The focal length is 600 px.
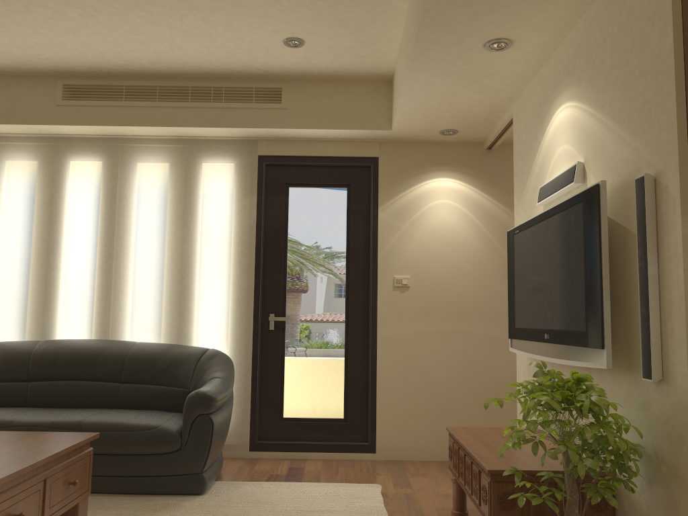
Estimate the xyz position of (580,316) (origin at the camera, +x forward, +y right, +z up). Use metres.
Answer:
(2.60, 1.03, -0.25)

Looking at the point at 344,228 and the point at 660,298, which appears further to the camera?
the point at 344,228

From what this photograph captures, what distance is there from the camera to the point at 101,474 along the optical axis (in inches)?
146

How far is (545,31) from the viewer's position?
10.1ft

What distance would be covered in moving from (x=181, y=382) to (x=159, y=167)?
1.80 meters

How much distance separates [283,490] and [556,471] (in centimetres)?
197

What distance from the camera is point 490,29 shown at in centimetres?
306

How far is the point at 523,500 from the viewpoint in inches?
84.8

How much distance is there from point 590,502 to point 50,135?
4.72 meters

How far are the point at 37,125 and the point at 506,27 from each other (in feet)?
12.1

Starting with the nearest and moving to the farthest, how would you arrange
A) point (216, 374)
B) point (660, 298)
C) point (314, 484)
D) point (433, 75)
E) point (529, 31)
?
point (660, 298) → point (529, 31) → point (433, 75) → point (314, 484) → point (216, 374)

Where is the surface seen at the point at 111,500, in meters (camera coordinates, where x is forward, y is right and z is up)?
(3.60, -1.41, -1.46)

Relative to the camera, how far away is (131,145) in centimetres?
498

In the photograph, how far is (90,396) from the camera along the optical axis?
4323mm

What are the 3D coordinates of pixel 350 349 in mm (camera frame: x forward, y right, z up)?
(4853, 52, -742)

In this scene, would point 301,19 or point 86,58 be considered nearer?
point 301,19

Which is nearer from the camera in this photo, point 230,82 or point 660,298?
point 660,298

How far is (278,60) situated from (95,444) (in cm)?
291

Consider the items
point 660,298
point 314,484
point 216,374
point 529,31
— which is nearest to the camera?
point 660,298

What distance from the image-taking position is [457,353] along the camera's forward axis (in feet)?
15.8

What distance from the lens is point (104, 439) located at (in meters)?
3.71

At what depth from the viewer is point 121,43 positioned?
4155 millimetres

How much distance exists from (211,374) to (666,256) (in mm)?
3205
